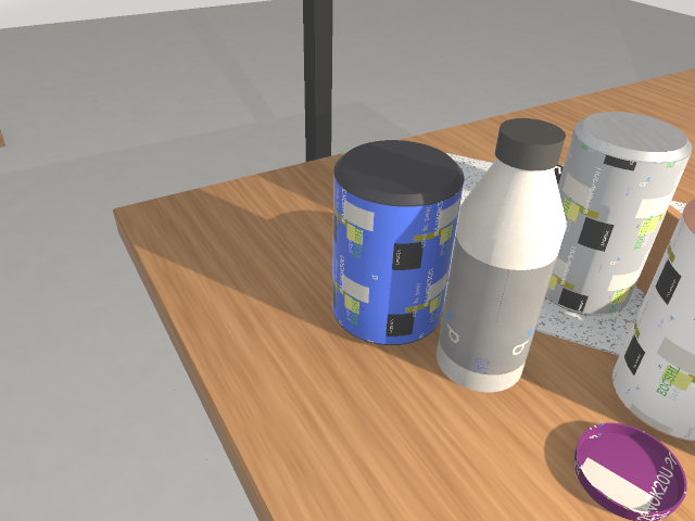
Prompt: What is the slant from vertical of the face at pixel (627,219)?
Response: around 0 deg

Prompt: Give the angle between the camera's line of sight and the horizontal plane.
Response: around 37 deg

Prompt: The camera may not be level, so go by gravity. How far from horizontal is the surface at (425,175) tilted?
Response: around 0 deg

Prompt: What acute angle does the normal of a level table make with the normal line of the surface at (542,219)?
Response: around 66 deg

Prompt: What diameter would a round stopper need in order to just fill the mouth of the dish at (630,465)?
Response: around 5.0 centimetres

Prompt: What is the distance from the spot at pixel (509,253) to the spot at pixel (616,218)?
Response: around 10.6 centimetres

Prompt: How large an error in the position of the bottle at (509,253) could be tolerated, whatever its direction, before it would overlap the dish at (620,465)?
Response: around 4.8 centimetres

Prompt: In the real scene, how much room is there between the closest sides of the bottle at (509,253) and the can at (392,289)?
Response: around 0.6 centimetres

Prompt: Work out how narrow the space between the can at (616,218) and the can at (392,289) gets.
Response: around 7.4 centimetres

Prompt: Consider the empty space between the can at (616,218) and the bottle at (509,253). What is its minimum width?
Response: around 5.1 centimetres

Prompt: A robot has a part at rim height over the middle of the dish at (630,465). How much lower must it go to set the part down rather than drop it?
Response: around 0.7 centimetres

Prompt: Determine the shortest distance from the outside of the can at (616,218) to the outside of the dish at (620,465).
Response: around 9.3 centimetres

